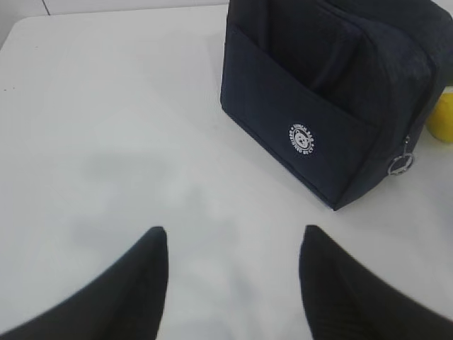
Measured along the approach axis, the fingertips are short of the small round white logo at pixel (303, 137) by 24.2cm.
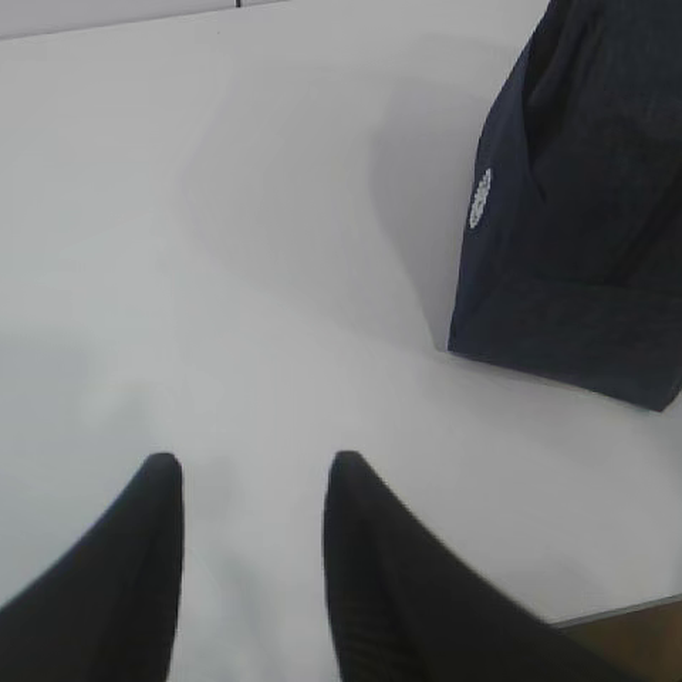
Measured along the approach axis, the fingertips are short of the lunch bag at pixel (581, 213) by 20.7cm.
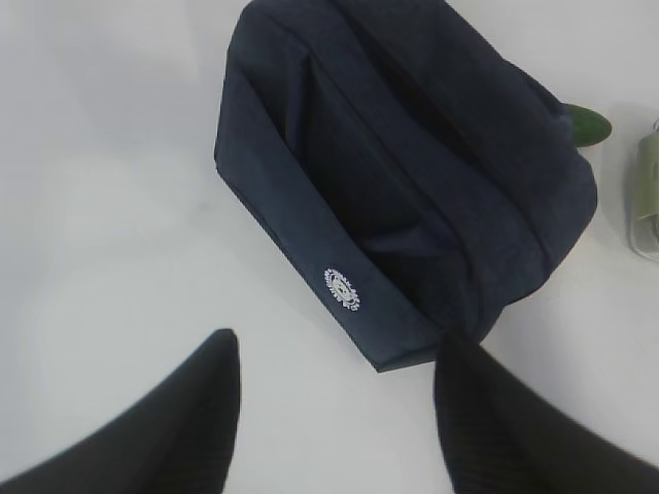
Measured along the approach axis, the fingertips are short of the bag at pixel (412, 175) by 12.3cm.
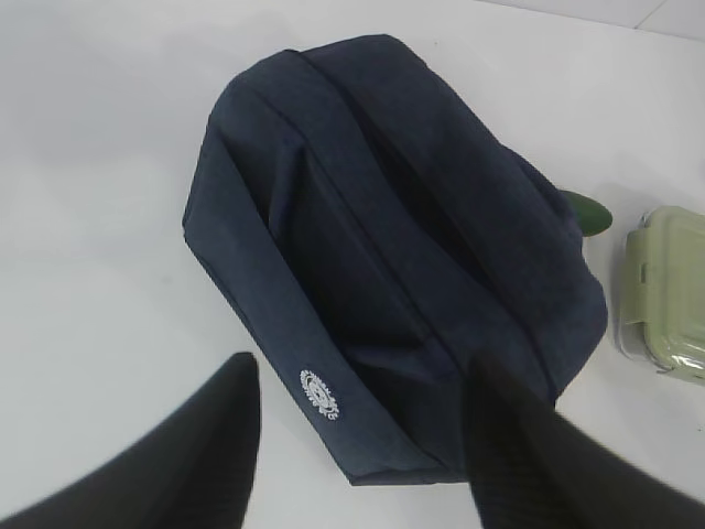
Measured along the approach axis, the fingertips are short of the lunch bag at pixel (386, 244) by 10.4cm.
